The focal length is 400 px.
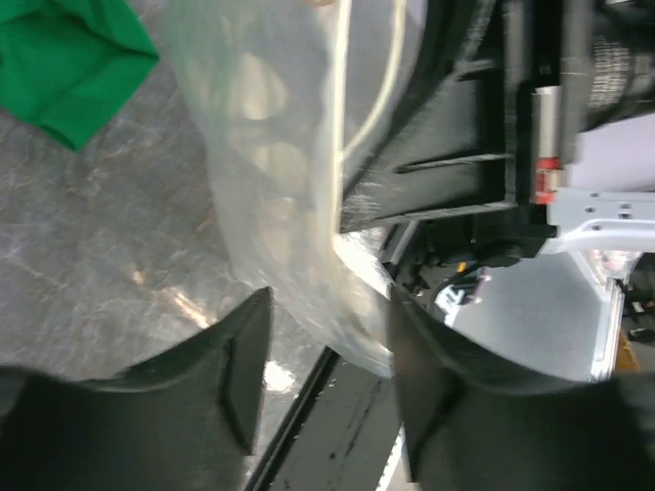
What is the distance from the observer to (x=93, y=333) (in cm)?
28.3

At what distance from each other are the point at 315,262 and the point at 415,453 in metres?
0.108

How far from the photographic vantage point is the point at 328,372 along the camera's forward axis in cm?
39.8

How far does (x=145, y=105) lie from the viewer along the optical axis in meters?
0.330

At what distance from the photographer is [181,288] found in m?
0.325

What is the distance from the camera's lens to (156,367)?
0.259 feet

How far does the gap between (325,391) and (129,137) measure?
0.937 ft

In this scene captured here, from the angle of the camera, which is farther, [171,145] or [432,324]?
[171,145]

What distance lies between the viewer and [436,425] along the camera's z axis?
79 mm

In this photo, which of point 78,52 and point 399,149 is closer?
point 399,149

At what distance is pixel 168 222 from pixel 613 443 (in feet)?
1.097

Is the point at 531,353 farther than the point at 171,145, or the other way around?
the point at 531,353

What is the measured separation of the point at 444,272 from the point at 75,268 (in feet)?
1.316

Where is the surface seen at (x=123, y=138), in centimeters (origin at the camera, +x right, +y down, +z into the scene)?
(-16.6, -8.6, 31.6)

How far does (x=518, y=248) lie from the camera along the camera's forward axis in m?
0.405

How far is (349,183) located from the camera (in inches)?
7.11

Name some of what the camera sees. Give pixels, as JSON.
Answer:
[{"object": "zipper", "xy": [341, 132]}]

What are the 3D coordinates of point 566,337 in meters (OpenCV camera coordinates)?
(0.411, 0.158, 0.701)
